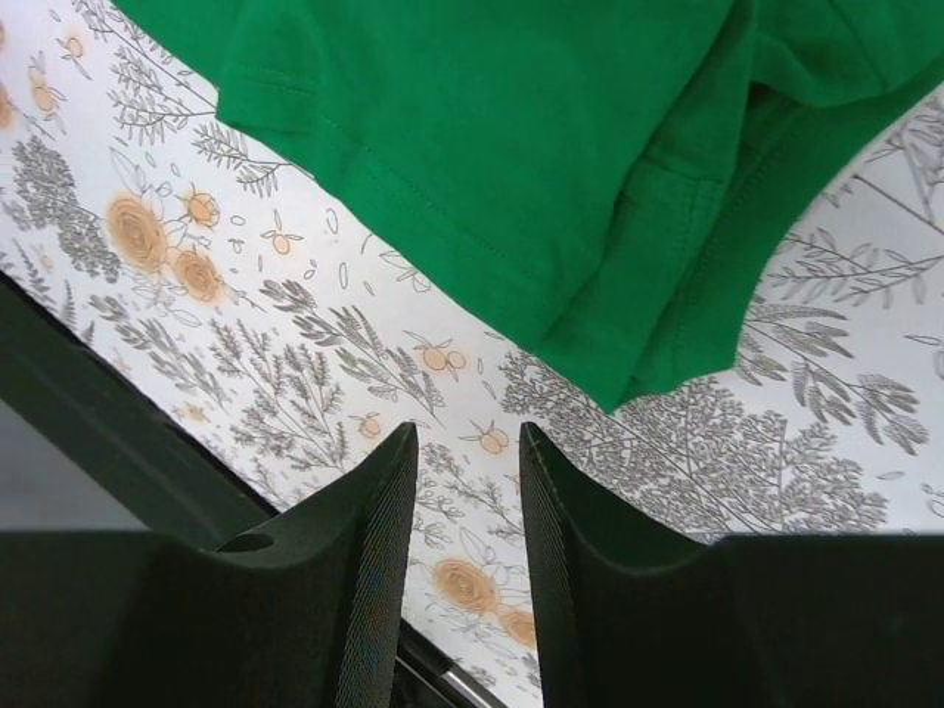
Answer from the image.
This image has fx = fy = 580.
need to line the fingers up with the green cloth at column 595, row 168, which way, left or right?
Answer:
Right.
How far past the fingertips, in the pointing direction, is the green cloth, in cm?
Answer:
7.9 centimetres.
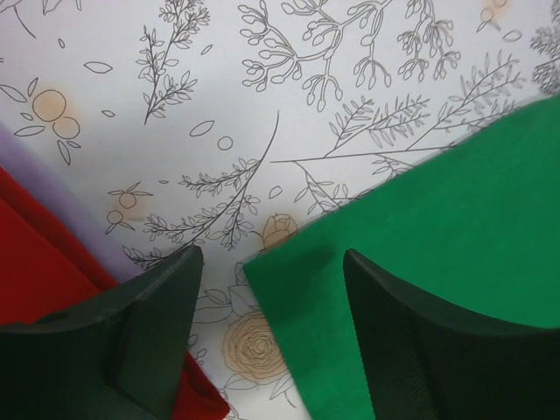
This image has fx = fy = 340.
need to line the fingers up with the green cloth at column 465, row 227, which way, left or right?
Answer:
Right.
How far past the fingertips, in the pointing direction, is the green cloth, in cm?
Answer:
2.3 centimetres.
